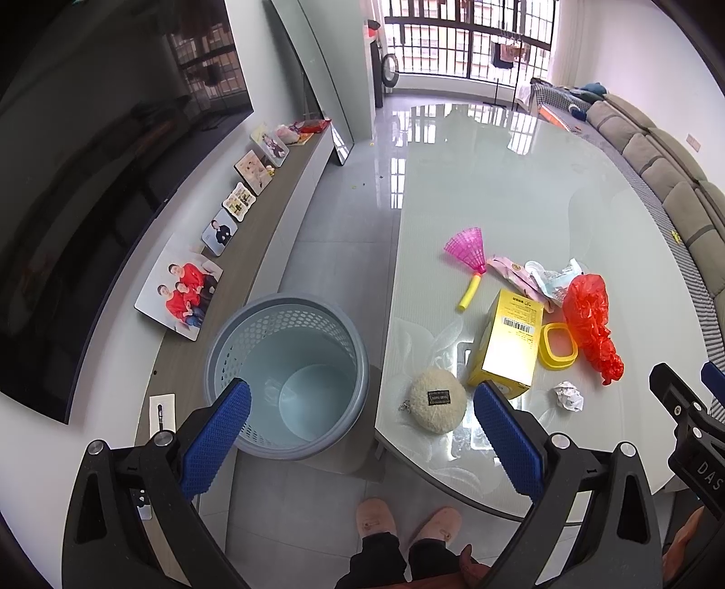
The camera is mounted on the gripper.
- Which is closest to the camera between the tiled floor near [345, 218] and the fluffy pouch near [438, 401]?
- The fluffy pouch.
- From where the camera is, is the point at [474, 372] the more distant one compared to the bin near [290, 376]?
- No.
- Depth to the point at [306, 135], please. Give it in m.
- About 1.435m.
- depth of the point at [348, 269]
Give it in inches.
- About 53.6in.
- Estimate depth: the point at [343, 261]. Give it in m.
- About 1.393m.
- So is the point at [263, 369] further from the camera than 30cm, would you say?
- Yes.
